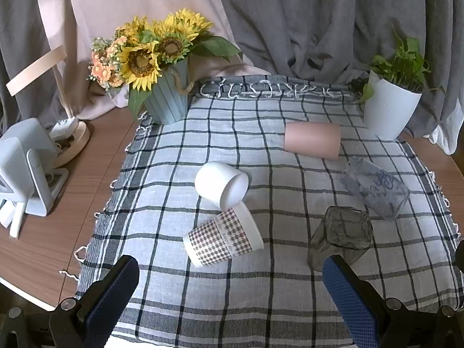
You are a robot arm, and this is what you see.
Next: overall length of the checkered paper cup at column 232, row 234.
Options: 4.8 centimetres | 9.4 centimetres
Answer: 9.4 centimetres
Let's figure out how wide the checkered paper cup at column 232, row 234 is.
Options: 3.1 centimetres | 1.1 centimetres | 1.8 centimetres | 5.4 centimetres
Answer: 5.4 centimetres
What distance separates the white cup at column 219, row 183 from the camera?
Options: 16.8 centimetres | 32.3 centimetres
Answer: 32.3 centimetres
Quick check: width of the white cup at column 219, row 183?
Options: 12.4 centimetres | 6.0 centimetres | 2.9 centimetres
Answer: 6.0 centimetres
